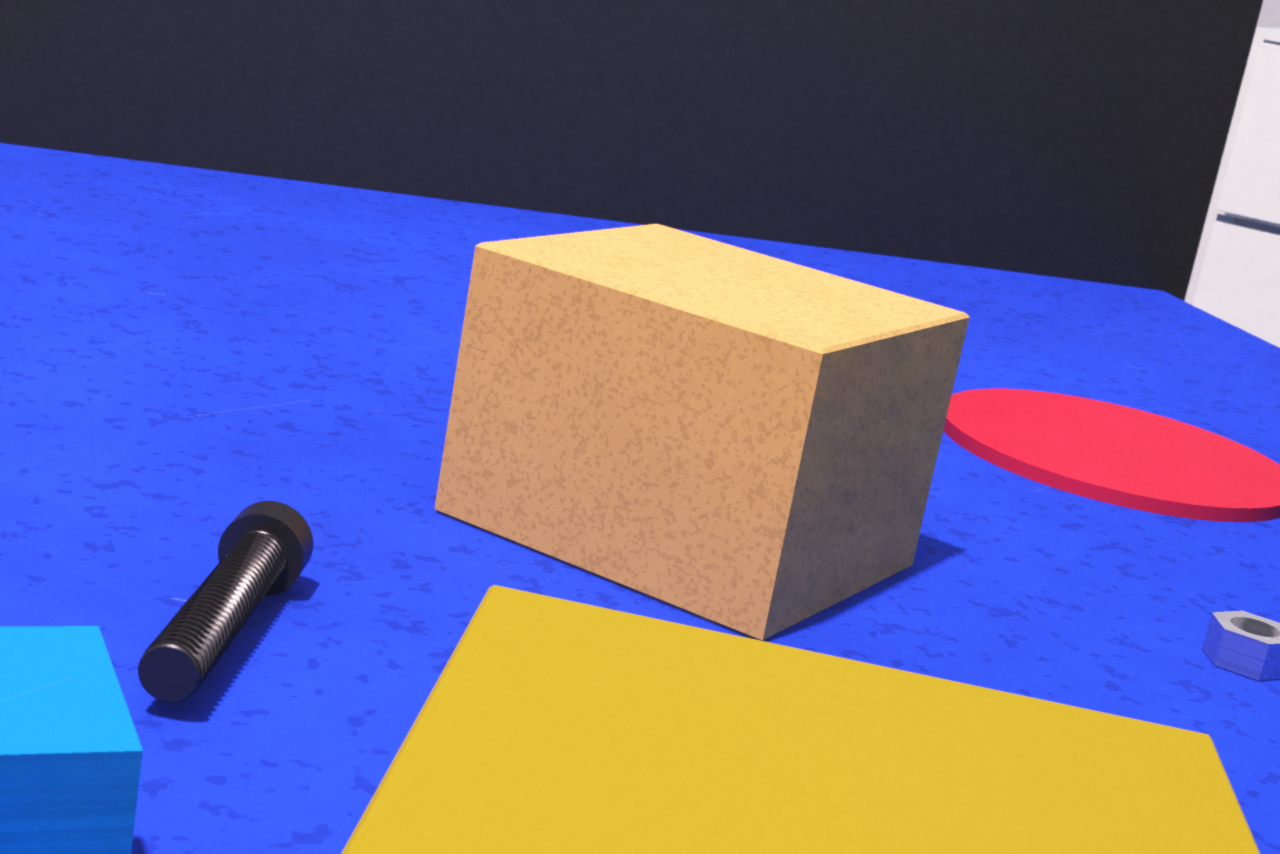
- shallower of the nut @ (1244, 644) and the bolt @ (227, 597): bolt
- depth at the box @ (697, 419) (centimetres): 36.4
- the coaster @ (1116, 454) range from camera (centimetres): 53.6
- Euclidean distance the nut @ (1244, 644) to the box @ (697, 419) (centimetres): 12.6
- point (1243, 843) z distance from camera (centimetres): 24.4
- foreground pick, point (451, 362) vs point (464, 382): point (464, 382)
